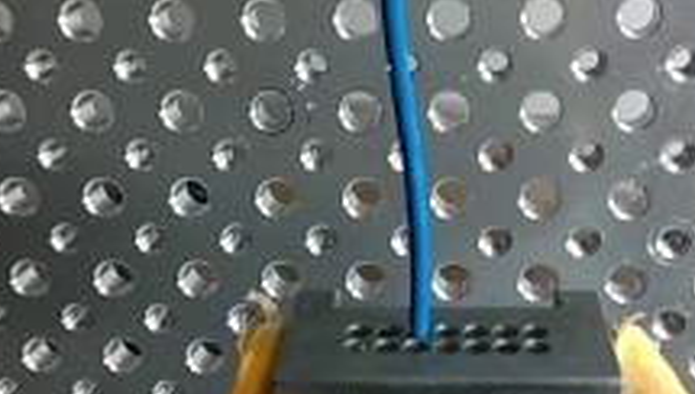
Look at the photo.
Which is closer to where the photo was taken from, the connector at (444,360) or the point at (234,247)?
connector at (444,360)
How far apart, point to point, are the point at (279,176) and the connector at (444,360) (cm)? Digits only.
11.1
how far the point at (431,366) from the point at (156,172)
Measure in cm. Digits only.
12.5
Report the depth value at the point at (156,172). Measure in cm. Digits only.
22.7
Let me know the depth of the point at (328,230). Measure in cm. Digits only.
22.8
If I drew a straight line from the point at (234,247) to the point at (551,179), how long would it be (cm)? Digits only.
7.5
What's the depth of the point at (279,176) in this frame (cm)? Digits only.
22.3
How far does the point at (551,179) lie from the point of view of this shot (cm)? Digits only.
21.4
